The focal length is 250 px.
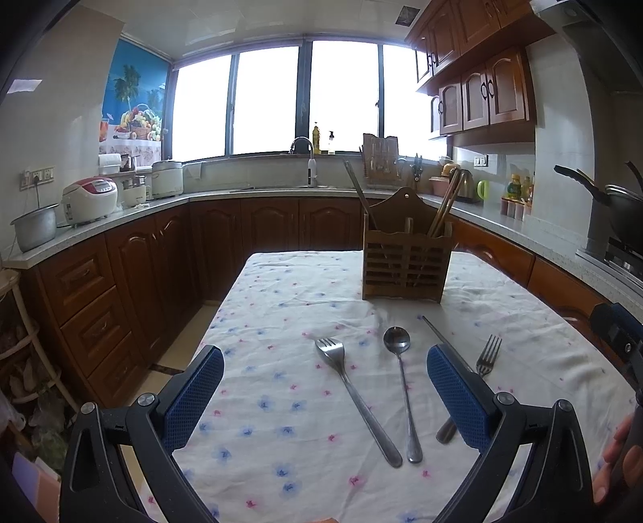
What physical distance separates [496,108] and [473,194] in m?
0.675

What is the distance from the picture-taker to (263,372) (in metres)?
0.253

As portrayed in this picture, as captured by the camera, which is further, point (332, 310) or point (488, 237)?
point (488, 237)

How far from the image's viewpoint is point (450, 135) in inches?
53.94

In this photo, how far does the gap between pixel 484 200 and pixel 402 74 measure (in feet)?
4.831

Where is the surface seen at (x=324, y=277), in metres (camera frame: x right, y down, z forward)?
(-0.002, 0.003, 0.491)

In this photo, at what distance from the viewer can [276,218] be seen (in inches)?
54.41

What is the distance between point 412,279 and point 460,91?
1509 mm

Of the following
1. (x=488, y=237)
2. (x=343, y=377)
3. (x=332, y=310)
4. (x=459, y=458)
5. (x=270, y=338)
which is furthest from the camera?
(x=488, y=237)

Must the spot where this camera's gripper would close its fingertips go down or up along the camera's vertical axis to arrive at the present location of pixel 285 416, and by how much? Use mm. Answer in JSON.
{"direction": "down", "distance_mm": 95}

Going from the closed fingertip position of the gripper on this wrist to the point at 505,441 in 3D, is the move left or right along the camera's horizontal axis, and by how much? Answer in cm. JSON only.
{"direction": "right", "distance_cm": 5.0}

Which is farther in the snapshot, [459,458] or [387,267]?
[387,267]

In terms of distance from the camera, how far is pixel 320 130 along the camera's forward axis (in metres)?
1.727

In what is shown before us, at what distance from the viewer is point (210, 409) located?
0.198m

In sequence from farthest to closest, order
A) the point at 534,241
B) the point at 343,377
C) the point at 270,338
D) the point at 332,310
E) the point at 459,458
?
the point at 534,241 → the point at 332,310 → the point at 270,338 → the point at 343,377 → the point at 459,458

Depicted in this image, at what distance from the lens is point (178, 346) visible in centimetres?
120.1

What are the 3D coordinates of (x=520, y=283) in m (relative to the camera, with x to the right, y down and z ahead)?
(0.559, 0.023, 0.549)

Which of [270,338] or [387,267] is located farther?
[387,267]

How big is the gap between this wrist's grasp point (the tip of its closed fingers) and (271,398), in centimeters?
13.5

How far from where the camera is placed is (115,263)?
76.4 centimetres

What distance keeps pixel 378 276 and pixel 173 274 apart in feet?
4.173

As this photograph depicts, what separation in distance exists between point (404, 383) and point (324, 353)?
99 mm

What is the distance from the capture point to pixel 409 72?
155.9 centimetres

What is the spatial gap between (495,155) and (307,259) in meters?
1.565

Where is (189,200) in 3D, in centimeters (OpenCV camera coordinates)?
(-84.6, -46.5, 132.8)

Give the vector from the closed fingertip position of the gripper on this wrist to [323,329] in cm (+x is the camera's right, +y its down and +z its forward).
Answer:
(-0.2, 3.8, 20.1)

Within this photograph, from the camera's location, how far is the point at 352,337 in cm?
31.7
